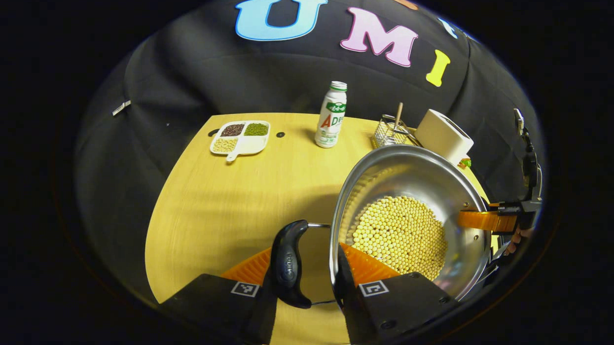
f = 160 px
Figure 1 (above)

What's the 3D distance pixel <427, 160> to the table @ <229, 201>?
about 15 inches
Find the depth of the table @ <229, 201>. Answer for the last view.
about 11 inches
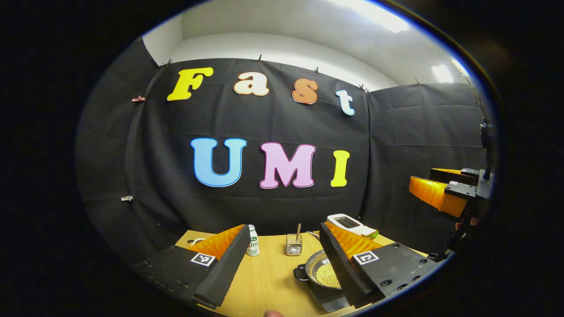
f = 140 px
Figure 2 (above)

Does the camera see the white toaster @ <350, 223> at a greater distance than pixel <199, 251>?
yep
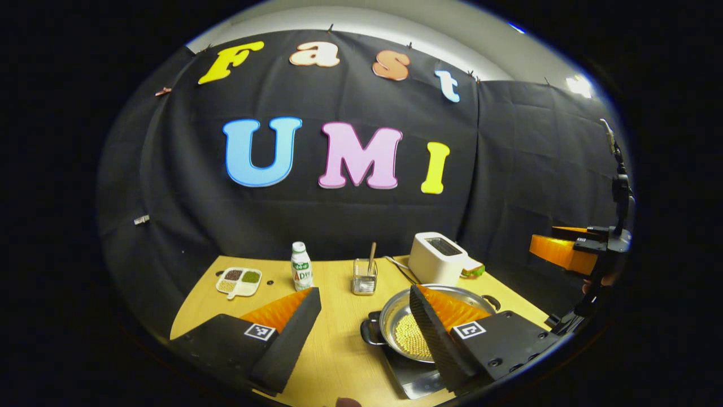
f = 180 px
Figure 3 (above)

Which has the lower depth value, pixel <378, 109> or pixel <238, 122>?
pixel <238, 122>
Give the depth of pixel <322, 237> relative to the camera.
about 31 inches
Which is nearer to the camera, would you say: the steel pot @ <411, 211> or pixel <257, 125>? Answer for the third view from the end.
the steel pot @ <411, 211>
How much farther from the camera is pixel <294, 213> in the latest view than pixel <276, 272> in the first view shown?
25 inches
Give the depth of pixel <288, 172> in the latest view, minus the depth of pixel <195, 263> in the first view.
19 inches
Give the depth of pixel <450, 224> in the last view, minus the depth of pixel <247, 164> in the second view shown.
6 inches
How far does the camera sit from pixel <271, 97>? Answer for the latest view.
about 22 inches
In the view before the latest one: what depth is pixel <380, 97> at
about 39 inches
